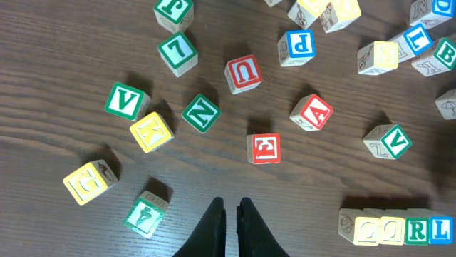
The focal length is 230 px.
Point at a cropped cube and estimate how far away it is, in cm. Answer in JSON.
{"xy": [146, 214], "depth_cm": 21.9}
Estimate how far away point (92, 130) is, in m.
0.245
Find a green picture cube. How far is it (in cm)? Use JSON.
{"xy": [201, 113], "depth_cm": 23.0}
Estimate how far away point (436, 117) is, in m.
0.299
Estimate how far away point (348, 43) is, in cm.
28.8
